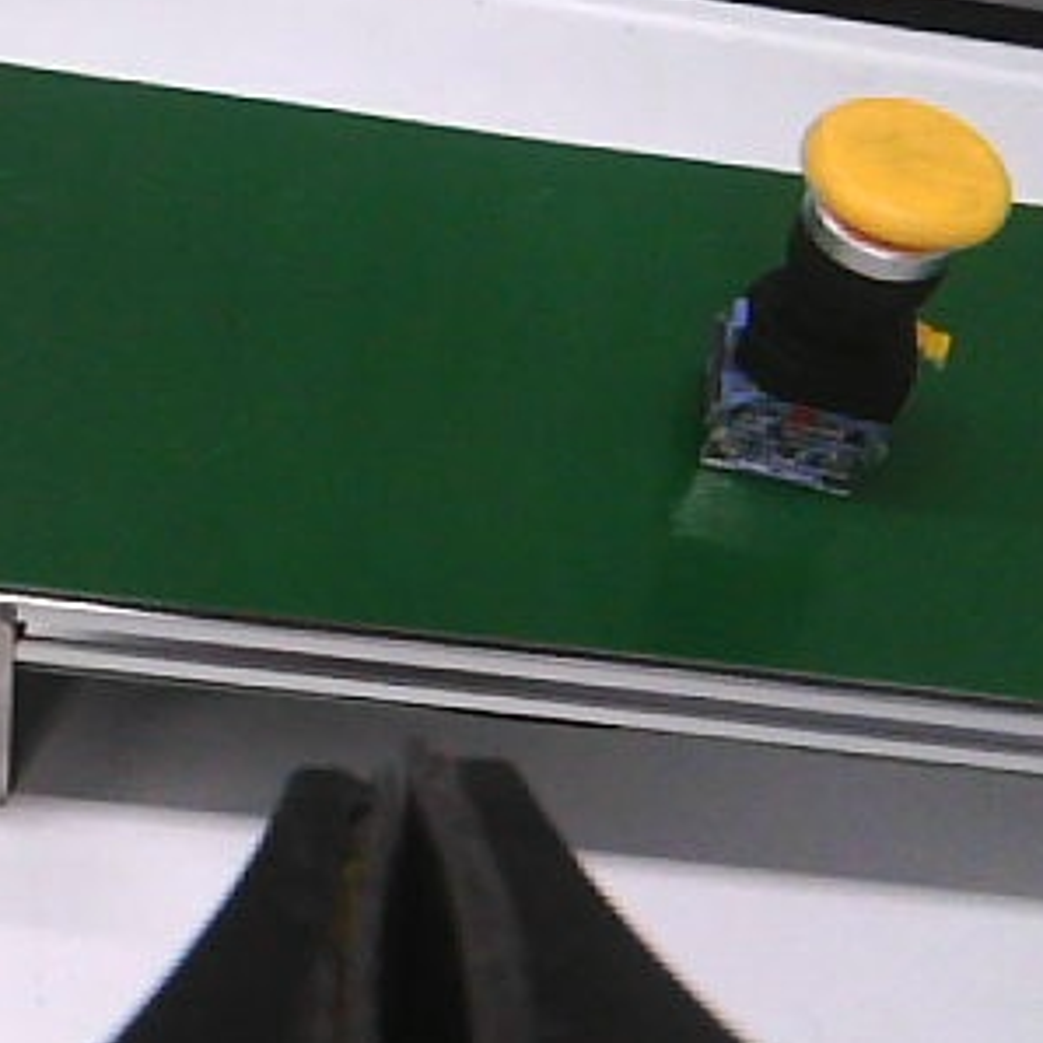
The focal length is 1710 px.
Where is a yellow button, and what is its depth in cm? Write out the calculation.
Pixel: (904, 173)
Edge pixels: (806, 175), (1006, 175)
Apparent span = 1006 - 806 = 200 px
Actual span ≈ 3.5 cm
Distance = focal length * actual span / apparent span = 1710 * 3.5 / 200 = 29.9 cm
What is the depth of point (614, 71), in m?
0.556
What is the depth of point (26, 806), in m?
0.359
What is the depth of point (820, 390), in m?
0.331
